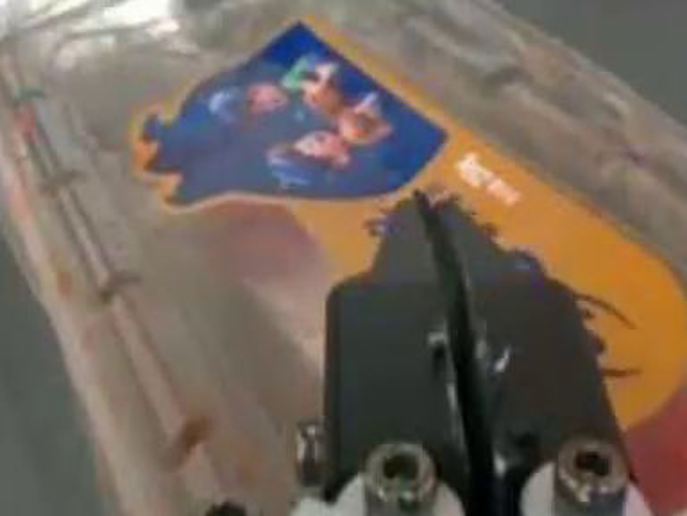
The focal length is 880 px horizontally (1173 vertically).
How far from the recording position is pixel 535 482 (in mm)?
95

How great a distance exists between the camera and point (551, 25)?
0.884 feet

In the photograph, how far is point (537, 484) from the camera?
9.5 centimetres

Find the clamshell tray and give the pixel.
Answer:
(500, 205)

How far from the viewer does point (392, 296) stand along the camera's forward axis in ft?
0.40

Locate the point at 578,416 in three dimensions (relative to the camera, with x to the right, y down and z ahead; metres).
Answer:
(0.028, 0.014, 0.104)

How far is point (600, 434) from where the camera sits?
10.2 cm

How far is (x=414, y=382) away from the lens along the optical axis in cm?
10.8

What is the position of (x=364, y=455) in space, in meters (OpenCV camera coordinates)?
(0.002, 0.017, 0.098)

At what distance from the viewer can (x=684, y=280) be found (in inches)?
7.30

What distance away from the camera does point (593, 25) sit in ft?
0.88
